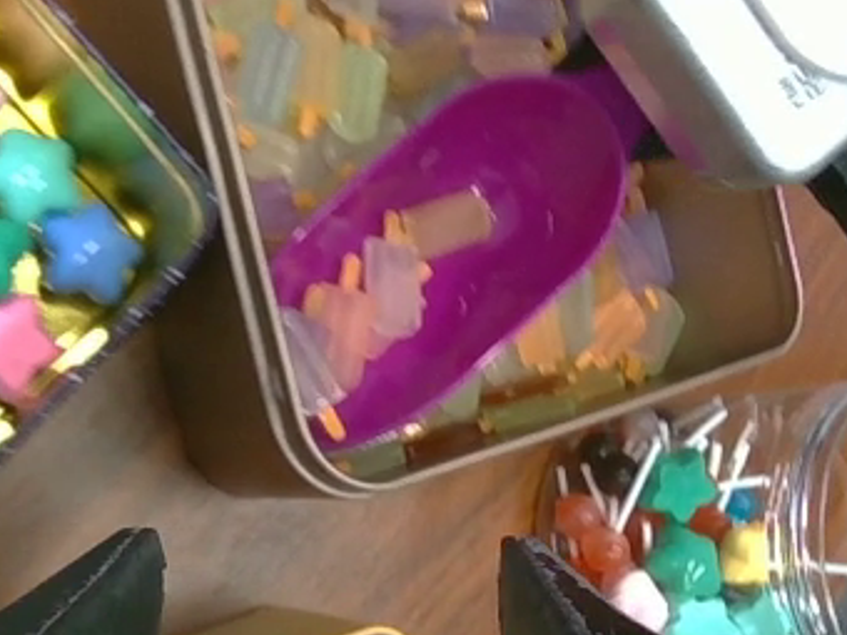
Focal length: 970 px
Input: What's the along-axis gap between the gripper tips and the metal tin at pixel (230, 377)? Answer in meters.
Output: 0.066 m ahead.
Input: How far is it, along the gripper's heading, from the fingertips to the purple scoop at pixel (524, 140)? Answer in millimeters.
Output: 151 mm along the approach axis.
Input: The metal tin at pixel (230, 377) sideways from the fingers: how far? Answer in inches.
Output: Around 1.0 in left.
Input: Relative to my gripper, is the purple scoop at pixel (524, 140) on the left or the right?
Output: My answer: right.
